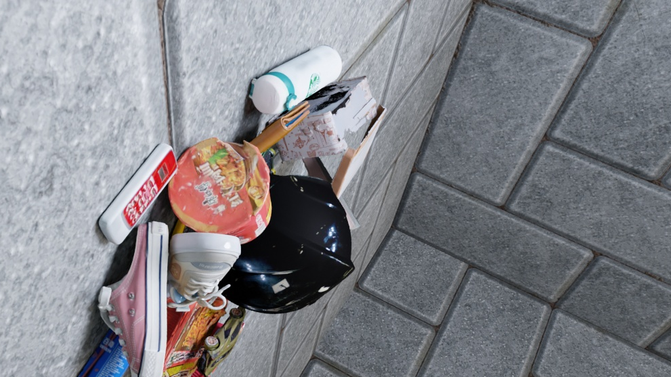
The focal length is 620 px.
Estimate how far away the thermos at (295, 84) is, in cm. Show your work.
Edge pixels: (253, 104), (340, 56)
True size across the line of sight ≈ 16.0 cm
Size in pixels = √((340 - 253)² + (104 - 56)²) = 99 px
Distance from the camera = focal length × true size / size in pixels = 620 × 16.0 / 99 = 100.2 cm
